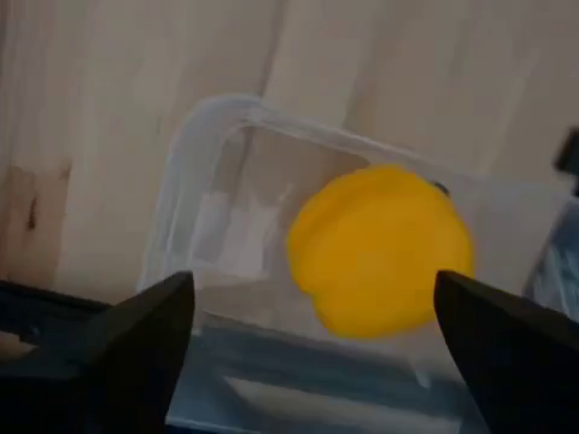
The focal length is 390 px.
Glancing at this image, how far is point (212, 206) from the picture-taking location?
22.7cm

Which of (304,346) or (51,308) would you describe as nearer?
(51,308)

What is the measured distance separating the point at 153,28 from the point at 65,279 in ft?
0.502

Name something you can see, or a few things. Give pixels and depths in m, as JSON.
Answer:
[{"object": "yellow pepper", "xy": [378, 246], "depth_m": 0.169}]

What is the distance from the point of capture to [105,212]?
22.3 cm

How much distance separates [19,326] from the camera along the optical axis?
222 mm

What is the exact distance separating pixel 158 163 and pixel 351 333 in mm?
137

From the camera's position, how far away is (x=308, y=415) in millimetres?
242

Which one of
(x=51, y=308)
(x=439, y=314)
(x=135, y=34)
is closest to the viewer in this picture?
(x=439, y=314)

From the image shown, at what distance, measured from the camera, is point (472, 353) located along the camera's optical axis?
0.294 feet

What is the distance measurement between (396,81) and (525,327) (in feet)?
0.566

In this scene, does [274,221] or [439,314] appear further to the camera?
[274,221]

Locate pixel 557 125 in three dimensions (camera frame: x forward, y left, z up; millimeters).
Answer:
(230, -157, 53)

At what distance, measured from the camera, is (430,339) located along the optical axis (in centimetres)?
26.0

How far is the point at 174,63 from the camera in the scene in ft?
0.669

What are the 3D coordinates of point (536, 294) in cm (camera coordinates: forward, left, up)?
(25.1, -15.9, -5.0)

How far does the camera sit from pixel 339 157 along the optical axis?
0.737ft

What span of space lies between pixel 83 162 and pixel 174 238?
65mm
